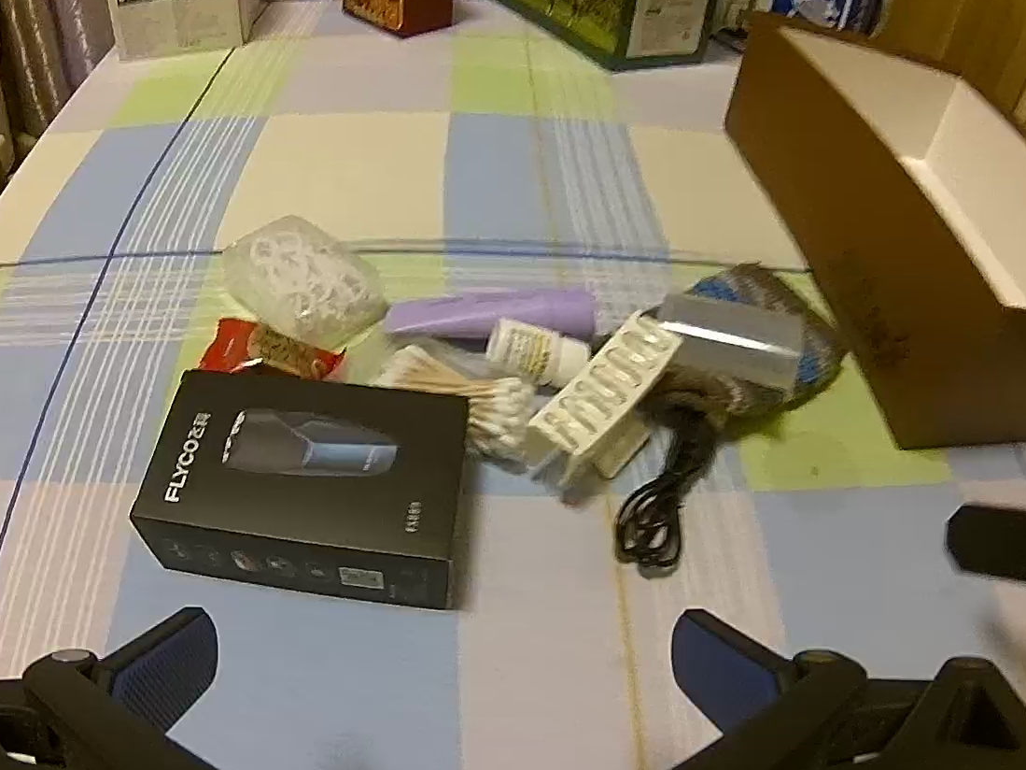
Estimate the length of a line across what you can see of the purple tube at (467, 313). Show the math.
Actual size ≈ 10.9 cm
Opposite edges: (388, 313), (595, 314)
Apparent size = √((595 - 388)² + (314 - 313)²) = 207 px
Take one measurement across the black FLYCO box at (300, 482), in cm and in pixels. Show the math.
Actual size ≈ 8.6 cm
Opposite edges: (287, 588), (313, 380)
Apparent size = √((313 - 287)² + (588 - 380)²) = 210 px
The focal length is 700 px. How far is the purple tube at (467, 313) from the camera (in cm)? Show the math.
Depth = focal length × actual size / apparent size = 700 × 10.9 / 207 = 36.9 cm
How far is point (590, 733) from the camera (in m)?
0.25
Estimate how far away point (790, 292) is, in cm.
37.2
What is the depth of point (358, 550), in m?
0.25
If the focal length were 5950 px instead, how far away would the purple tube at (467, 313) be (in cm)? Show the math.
Depth = focal length × actual size / apparent size = 5950 × 10.9 / 207 = 313.3 cm
